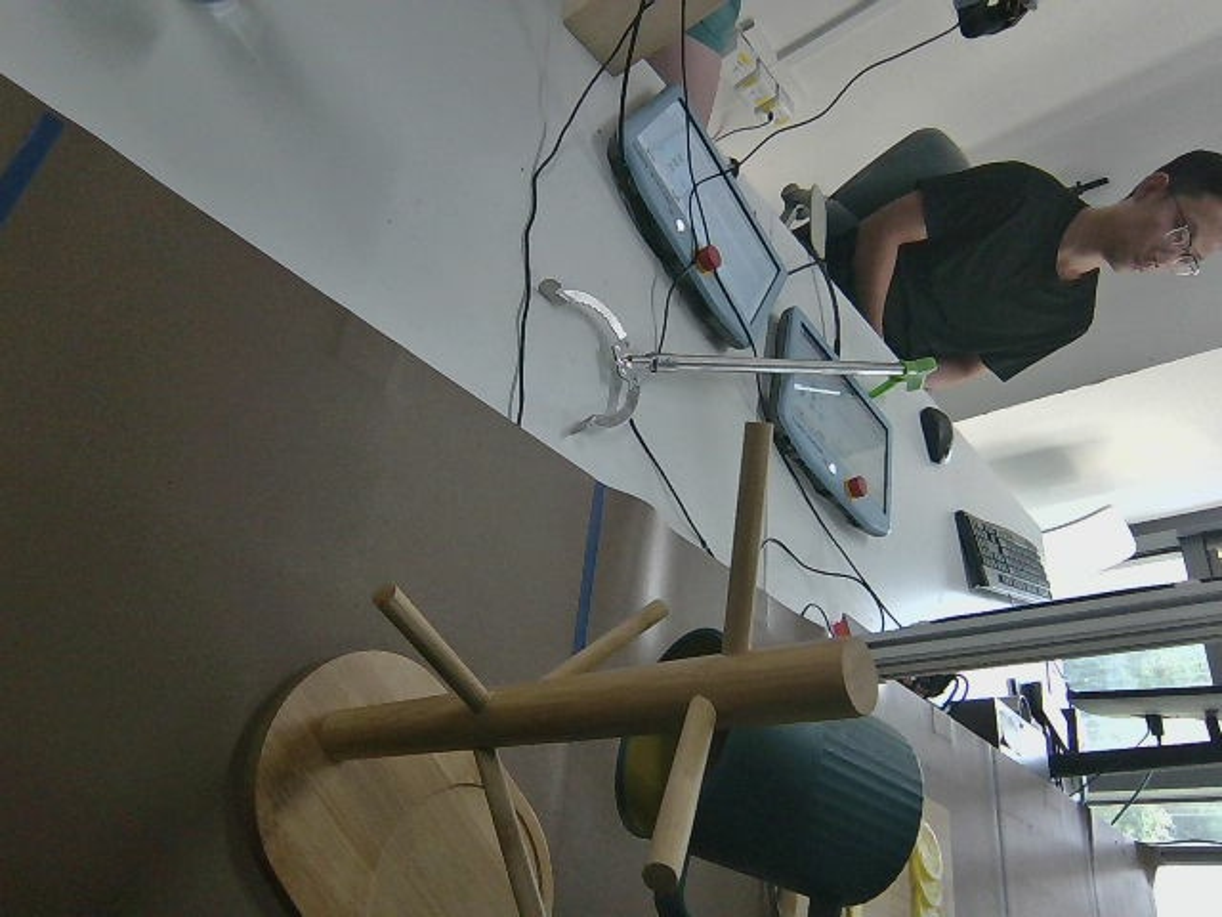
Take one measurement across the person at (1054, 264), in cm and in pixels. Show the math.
Real size: about 39.9 cm
Edge pixels: (996, 162), (1089, 325)
Size in pixels = sqrt((1089 - 996)^2 + (325 - 162)^2) = 188 px
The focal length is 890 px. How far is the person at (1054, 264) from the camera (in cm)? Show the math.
Distance = focal length * real size / size in pixels = 890 * 39.9 / 188 = 188.9 cm
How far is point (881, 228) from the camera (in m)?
1.853
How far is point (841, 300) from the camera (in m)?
1.411
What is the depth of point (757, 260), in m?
1.161
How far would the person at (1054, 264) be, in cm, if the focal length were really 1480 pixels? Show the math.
Distance = focal length * real size / size in pixels = 1480 * 39.9 / 188 = 314.1 cm
